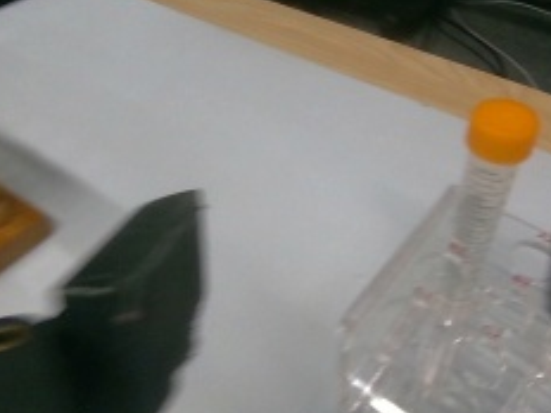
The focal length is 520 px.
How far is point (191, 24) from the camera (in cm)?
45.8
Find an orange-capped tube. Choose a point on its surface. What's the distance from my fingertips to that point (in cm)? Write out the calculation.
Where the fingertips would meet: at (367, 226), depth ≈ 11.2 cm
Orange-capped tube: at (499, 131), depth ≈ 15.5 cm
Forward = object depth − fingertip depth = 15.5 − 11.2 = 4.3 cm
Right of the fingertips ≈ 4.3 cm
Down from the fingertips ≈ -2.6 cm
Total distance = √(forward² + right² + down²) = √(4.3² + 4.3² + (-2.6)²) = 6.6 cm
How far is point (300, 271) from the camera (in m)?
0.267
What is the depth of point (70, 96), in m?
0.381
